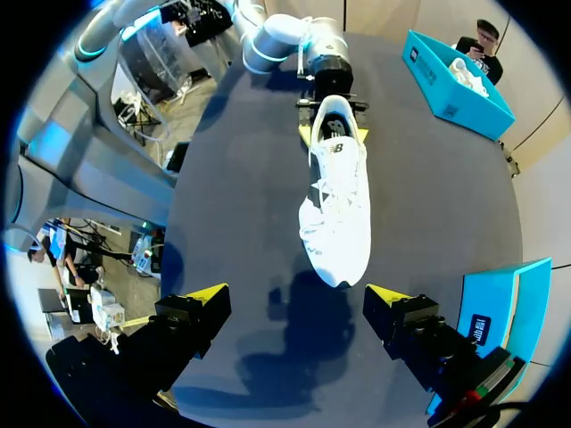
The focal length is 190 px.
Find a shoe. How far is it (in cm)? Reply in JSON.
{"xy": [335, 207], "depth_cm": 24.0}
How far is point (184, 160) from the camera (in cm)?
38.6
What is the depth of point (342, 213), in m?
0.237
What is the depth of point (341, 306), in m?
0.281
